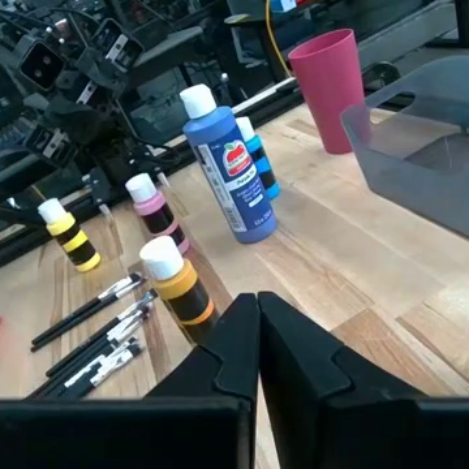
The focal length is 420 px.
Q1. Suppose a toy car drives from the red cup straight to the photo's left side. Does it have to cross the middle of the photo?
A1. yes

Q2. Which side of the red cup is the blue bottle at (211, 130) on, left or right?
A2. left

